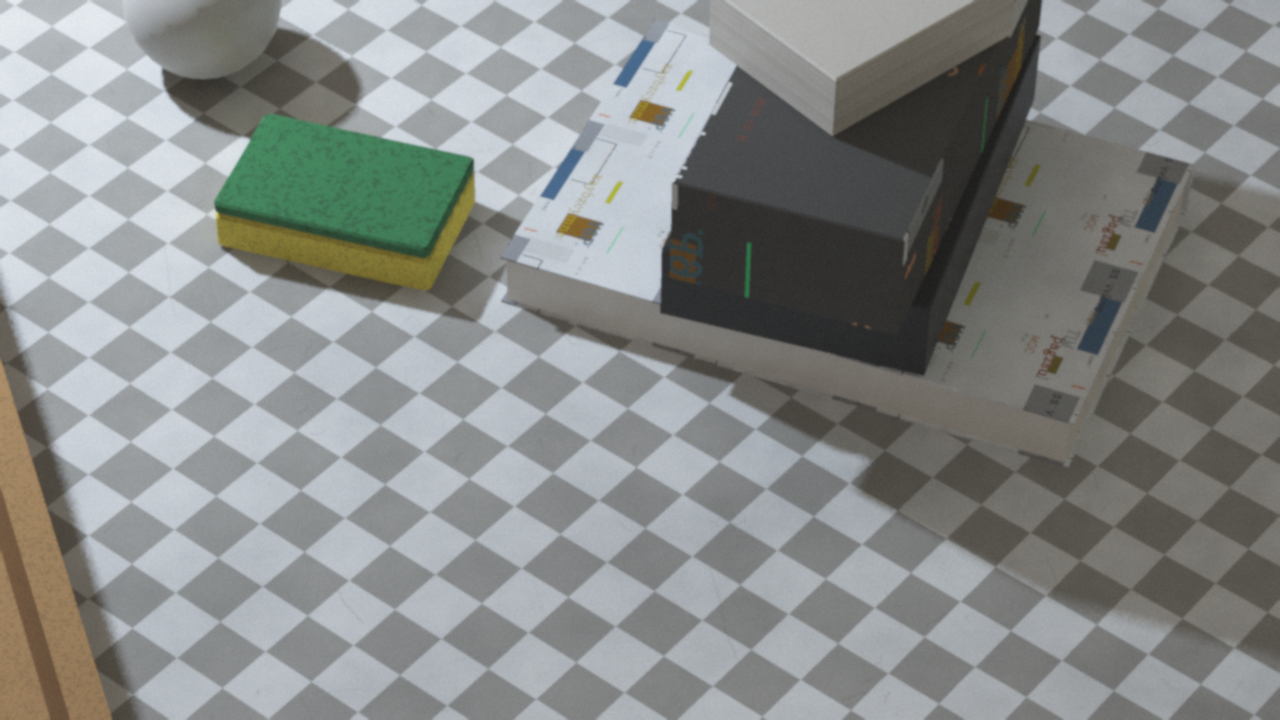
(1) Give the depth of the spot at pixel (250, 105) relative to the camera. Give it in meters. A rough figure will do. Tell me briefly.
Solution: Roughly 1.6 m.
(2) What depth does the camera see the sponge at (346, 201) at, in meters? A rough figure will do. Tell me briefly.
Solution: Maybe 1.5 m.
(3) How far into the scene is the spot at pixel (773, 130), counting from the camera, in meters? A rough figure will do. Tell me briefly.
Solution: Close to 1.4 m.
